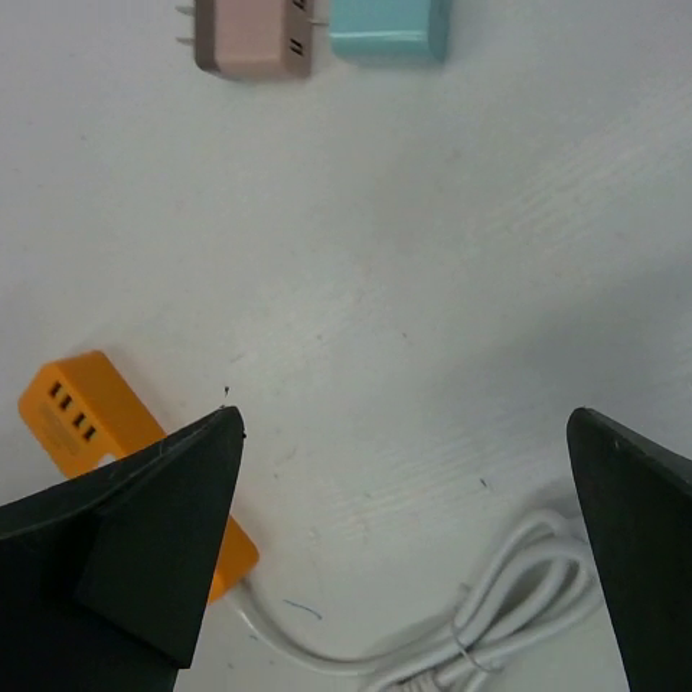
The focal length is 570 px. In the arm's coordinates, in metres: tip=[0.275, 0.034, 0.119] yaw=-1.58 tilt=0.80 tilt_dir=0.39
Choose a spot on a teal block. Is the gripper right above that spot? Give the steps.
Teal block: at (388, 25)
Spot straight below the gripper: (500, 360)
Offset right in the picture ≈ -0.037 m
Offset up in the picture ≈ 0.133 m
Picture right, in the arm's axes = (cos(yaw), sin(yaw)) = (cos(-1.58), sin(-1.58)) = (-0.009, -1.000)
Picture up, in the arm's axes = (-sin(yaw), cos(yaw)) = (1.000, -0.009)
Move = offset right × picture right + offset up × picture up = -0.037 × (-0.009, -1.000) + 0.133 × (1.000, -0.009) = (0.133, 0.036) m
New position = tip + move = (0.275, 0.034) + (0.133, 0.036) = (0.408, 0.070) m
Length of the move = √(0.133² + 0.036²) = 0.138 m
Lined up (within 0.02 m)? 0.138 ≥ 0.02, so no
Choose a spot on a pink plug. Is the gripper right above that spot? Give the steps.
Pink plug: at (247, 36)
Spot straight below the gripper: (500, 360)
Offset right in the picture ≈ -0.101 m
Offset up in the picture ≈ 0.137 m
Picture right, in the arm's axes = (cos(yaw), sin(yaw)) = (cos(-1.58), sin(-1.58)) = (-0.009, -1.000)
Picture up, in the arm's axes = (-sin(yaw), cos(yaw)) = (1.000, -0.009)
Move = offset right × picture right + offset up × picture up = -0.101 × (-0.009, -1.000) + 0.137 × (1.000, -0.009) = (0.138, 0.100) m
New position = tip + move = (0.275, 0.034) + (0.138, 0.100) = (0.413, 0.134) m
Length of the move = √(0.138² + 0.100²) = 0.170 m
Lined up (within 0.02 m)? 0.170 ≥ 0.02, so no
